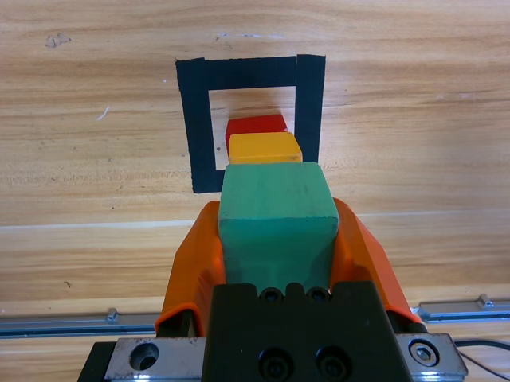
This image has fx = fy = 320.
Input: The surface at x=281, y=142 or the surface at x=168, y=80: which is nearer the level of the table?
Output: the surface at x=168, y=80
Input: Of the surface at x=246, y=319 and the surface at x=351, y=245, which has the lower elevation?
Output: the surface at x=351, y=245
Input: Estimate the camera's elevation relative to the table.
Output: 0.231 metres
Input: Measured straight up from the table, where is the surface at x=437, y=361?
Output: 0.187 metres
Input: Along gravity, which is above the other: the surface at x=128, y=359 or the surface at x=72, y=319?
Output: the surface at x=128, y=359
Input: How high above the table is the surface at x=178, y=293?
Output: 0.164 metres
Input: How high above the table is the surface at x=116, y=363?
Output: 0.185 metres
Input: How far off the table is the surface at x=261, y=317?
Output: 0.181 metres
